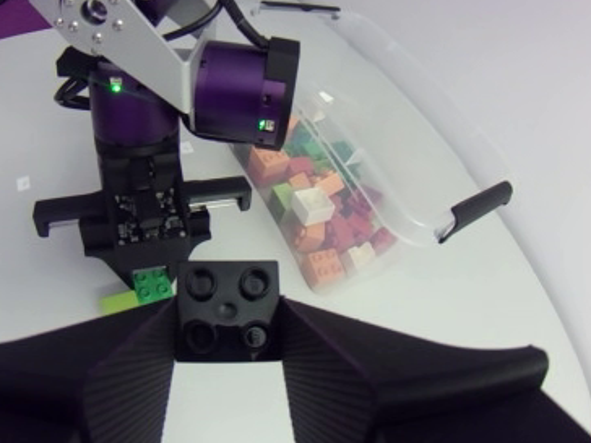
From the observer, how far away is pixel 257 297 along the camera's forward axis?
0.103 meters

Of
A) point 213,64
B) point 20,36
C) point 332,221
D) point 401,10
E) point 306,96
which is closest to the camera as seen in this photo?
point 213,64

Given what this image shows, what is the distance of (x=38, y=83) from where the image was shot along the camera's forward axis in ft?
1.327

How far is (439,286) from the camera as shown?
0.441 m

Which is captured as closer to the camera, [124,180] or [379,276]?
[124,180]

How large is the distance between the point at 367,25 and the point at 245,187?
0.272 metres

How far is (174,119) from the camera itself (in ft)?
0.672

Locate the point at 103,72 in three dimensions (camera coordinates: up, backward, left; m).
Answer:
(0.081, -0.166, 0.100)

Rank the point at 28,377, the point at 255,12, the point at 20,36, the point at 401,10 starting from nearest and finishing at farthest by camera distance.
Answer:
the point at 28,377 → the point at 255,12 → the point at 20,36 → the point at 401,10

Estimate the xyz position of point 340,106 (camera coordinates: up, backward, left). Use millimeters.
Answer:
(147, -459, -61)

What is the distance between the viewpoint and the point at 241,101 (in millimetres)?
180

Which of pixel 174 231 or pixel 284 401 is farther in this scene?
pixel 284 401

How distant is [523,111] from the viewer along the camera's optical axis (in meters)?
0.502

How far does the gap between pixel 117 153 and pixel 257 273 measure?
0.135m

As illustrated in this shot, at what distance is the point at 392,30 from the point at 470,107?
0.749ft

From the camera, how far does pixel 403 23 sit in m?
0.635

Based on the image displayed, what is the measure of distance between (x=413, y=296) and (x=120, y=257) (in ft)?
1.114

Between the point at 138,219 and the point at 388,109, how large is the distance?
321mm

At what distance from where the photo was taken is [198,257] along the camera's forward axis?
352 millimetres

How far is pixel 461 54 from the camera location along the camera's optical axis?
56.0cm

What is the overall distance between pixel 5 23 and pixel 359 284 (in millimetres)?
750

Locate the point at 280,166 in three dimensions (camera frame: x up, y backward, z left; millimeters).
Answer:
(53, -352, 14)
